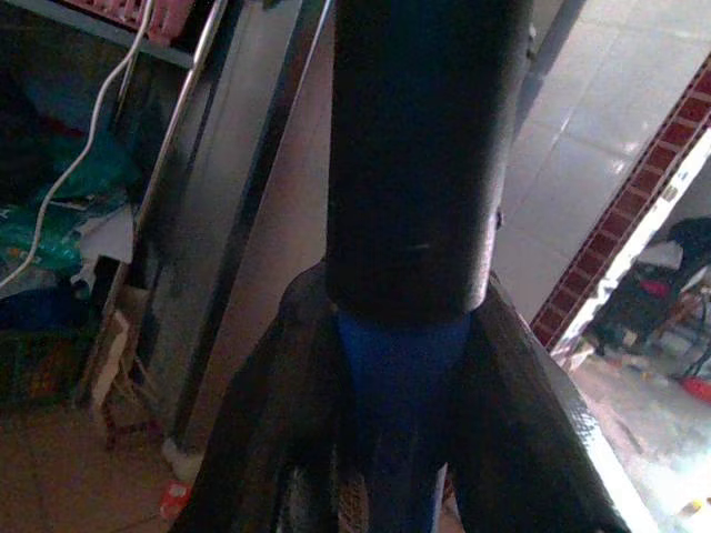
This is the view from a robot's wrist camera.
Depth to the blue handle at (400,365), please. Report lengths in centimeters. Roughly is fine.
Approximately 7 cm.
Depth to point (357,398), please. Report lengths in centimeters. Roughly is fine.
Approximately 7 cm.
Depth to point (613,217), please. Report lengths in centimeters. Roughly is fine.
Approximately 97 cm.
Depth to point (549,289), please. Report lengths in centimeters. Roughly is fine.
Approximately 106 cm.
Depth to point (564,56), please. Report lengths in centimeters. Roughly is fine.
Approximately 106 cm.
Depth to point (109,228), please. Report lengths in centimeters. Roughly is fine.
Approximately 82 cm.
